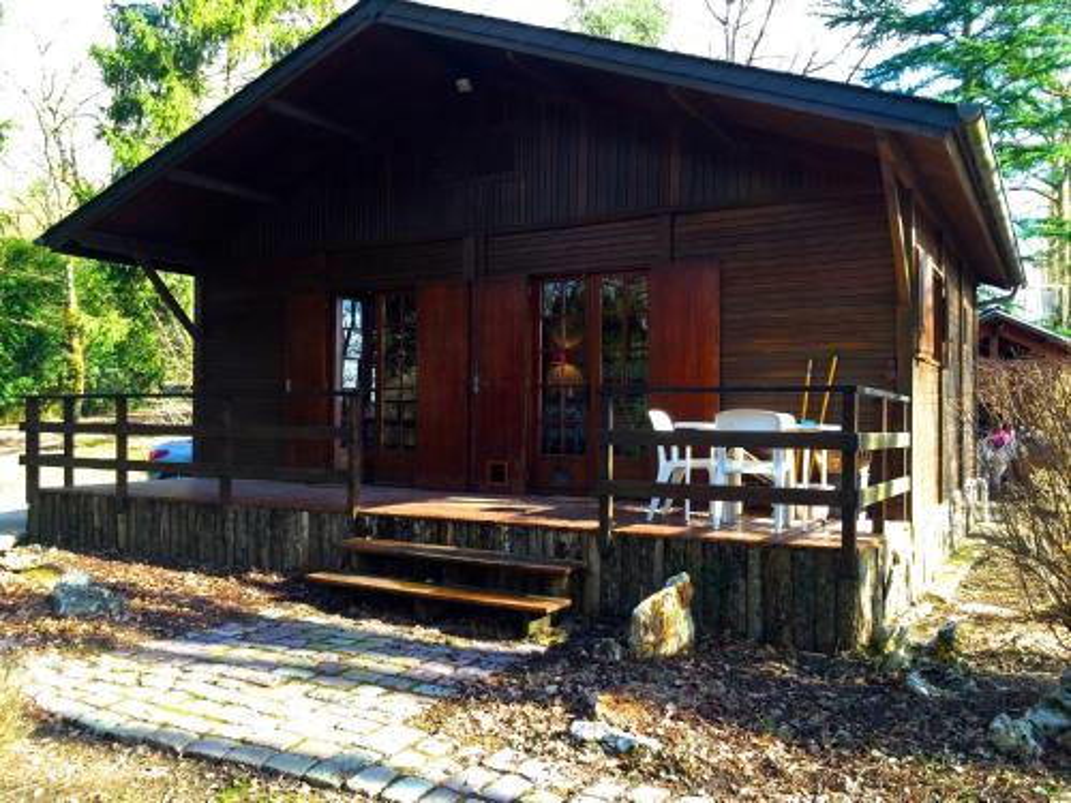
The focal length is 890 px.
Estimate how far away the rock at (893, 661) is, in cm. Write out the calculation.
Endpoints: (879, 663), (911, 663)
Real size ≈ 15.8 cm
Size in pixels = 911 − 879 = 32 px
Depth = focal length × real size ÷ size in pixels = 890 × 15.8 ÷ 32 = 439.4 cm
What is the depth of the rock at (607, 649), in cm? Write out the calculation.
Endpoints: (593, 653), (624, 653)
Real size ≈ 15.9 cm
Size in pixels = 624 − 593 = 31 px
Depth = focal length × real size ÷ size in pixels = 890 × 15.9 ÷ 31 = 456.5 cm
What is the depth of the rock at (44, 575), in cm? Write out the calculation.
Endpoints: (22, 577), (64, 572)
Real size ≈ 30.9 cm
Size in pixels = √((64 − 22)² + (577 − 572)²) = 42 px
Depth = focal length × real size ÷ size in pixels = 890 × 30.9 ÷ 42 = 654.8 cm
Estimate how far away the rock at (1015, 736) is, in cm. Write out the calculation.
Endpoints: (988, 736), (1038, 737)
Real size ≈ 18.8 cm
Size in pixels = √((1038 − 988)² + (737 − 736)²) = 50 px
Depth = focal length × real size ÷ size in pixels = 890 × 18.8 ÷ 50 = 334.6 cm
